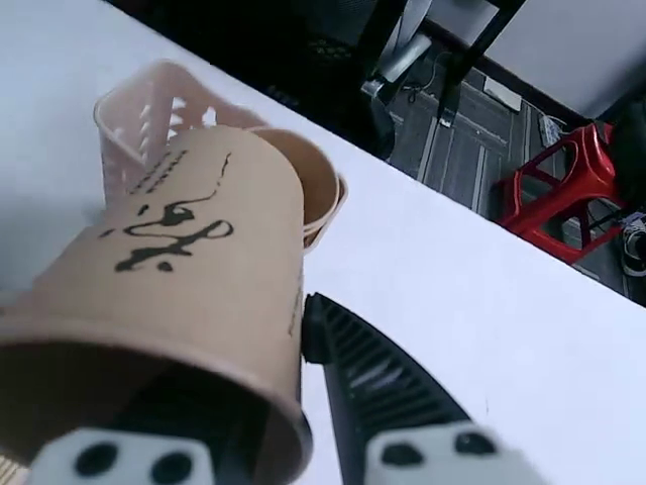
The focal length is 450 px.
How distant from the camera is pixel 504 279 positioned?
525 mm

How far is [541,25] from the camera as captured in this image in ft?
6.908

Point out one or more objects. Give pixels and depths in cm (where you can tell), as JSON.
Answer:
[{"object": "red stool", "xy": [565, 192], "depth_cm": 159.2}, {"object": "brown paper cup", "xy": [173, 263]}]

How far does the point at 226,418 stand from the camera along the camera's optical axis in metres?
0.085

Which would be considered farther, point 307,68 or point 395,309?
point 307,68

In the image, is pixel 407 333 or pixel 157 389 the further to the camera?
pixel 407 333

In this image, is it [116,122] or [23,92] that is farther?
[23,92]

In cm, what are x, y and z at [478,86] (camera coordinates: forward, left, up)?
(216.8, -69.3, 74.2)

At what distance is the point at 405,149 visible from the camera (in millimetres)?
1785

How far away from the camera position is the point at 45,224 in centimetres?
37.7

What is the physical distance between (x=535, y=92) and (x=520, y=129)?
34.3cm

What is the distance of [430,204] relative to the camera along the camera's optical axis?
1.773ft

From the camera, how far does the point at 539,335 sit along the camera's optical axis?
50.5 centimetres

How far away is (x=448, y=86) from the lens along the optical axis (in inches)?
82.05

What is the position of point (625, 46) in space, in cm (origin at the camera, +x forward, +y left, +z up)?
(204.1, -131.4, 88.0)

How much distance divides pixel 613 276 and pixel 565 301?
164.2cm

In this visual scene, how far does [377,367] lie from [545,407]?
1.449 feet

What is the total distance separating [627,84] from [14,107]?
8.188 feet
